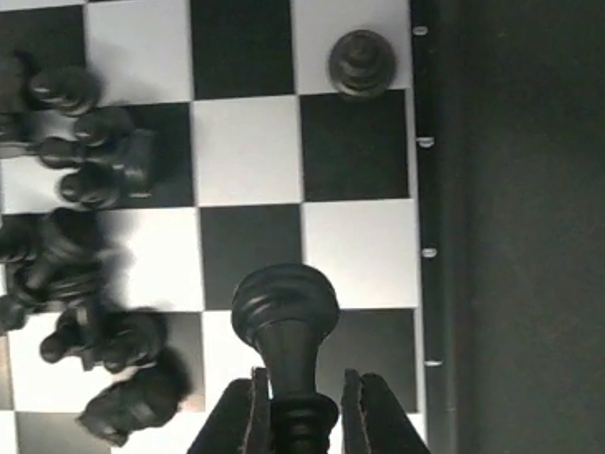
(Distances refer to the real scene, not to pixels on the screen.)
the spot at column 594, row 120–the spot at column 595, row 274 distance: 4.7 centimeters
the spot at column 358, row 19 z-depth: 18.3 centimeters
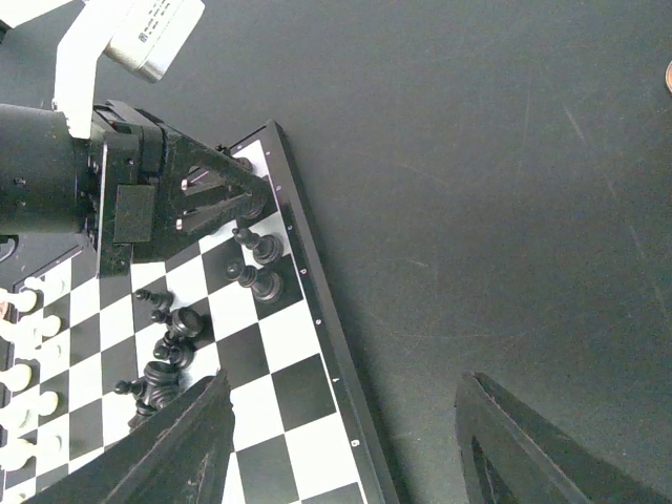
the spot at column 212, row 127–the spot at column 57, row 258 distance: 17.4 centimeters
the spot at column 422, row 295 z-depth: 22.1 centimeters
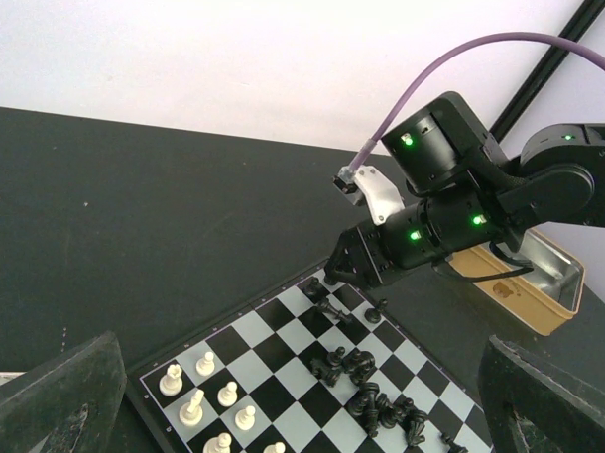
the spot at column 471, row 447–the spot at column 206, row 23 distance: 62.7 centimeters
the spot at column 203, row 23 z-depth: 56.6 centimeters
